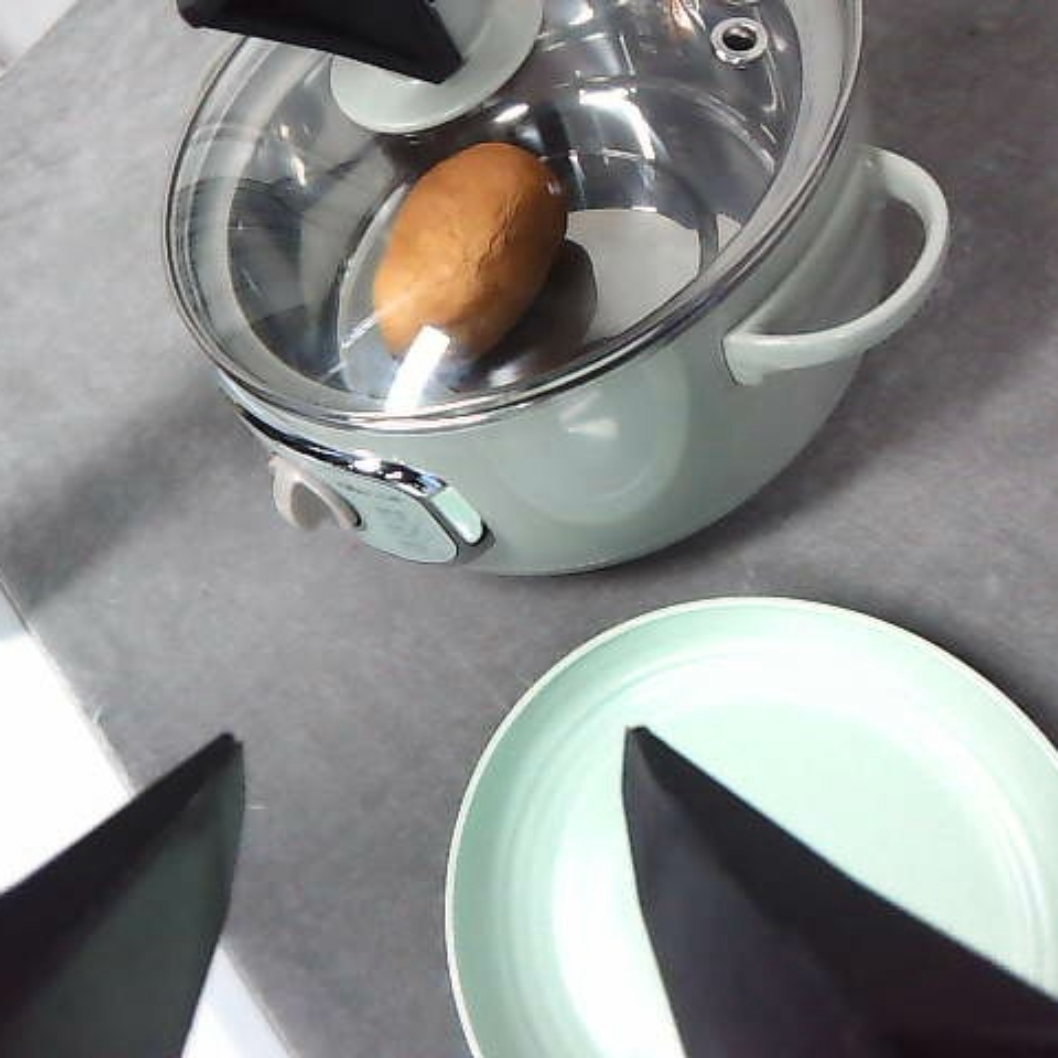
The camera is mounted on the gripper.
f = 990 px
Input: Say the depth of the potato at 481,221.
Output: ~36cm.
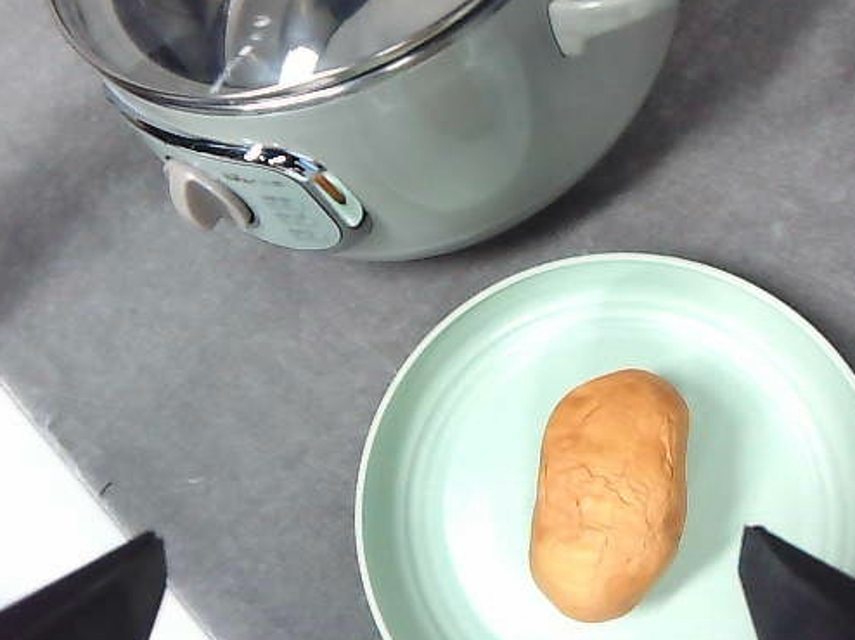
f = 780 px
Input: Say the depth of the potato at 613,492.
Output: ~26cm.
